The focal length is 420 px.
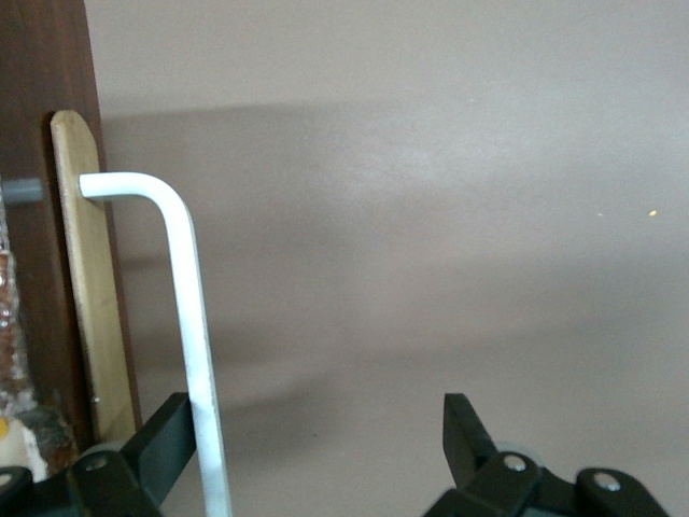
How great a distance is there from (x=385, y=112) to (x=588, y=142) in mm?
160

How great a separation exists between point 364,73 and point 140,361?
24.8cm

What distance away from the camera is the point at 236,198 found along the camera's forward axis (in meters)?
0.281

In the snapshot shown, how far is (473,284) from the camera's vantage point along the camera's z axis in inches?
12.04

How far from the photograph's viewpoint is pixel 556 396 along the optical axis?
0.316 meters

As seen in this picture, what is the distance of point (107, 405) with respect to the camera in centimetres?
14.5

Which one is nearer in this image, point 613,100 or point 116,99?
point 116,99

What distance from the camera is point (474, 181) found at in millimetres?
306

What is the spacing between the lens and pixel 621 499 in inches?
3.61

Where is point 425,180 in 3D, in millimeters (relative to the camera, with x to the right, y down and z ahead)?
(56, -60, 300)

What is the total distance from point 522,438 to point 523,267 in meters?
0.129

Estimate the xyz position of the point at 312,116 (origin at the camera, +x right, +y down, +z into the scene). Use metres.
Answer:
(-0.024, -0.101, 0.289)

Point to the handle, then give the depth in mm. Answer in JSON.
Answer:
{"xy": [195, 322], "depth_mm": 138}

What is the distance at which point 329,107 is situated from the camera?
0.290m

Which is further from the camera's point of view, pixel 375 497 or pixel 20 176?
pixel 375 497

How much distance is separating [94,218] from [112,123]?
15.4 centimetres

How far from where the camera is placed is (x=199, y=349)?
0.139 metres

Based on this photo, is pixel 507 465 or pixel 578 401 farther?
pixel 578 401
